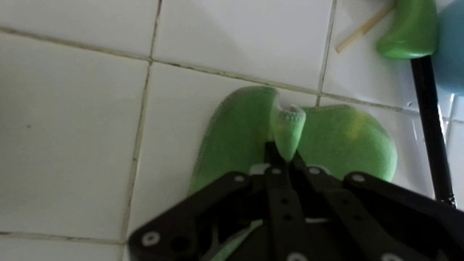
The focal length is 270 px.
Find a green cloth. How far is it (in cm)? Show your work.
Location: (343, 141)
Opposite edges: (202, 142), (384, 129)
Size in pixels = √((384 - 202)² + (142 - 129)²) = 182 px
Real size ≈ 12.5 cm
Depth = focal length · real size / size in pixels = 270 · 12.5 / 182 = 18.5 cm
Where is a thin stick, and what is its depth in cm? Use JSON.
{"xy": [347, 42], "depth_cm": 18.3}
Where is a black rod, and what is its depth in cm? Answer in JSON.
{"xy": [422, 69], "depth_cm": 17.9}
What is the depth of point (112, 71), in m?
0.155
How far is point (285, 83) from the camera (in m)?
0.176
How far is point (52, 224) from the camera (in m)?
0.154
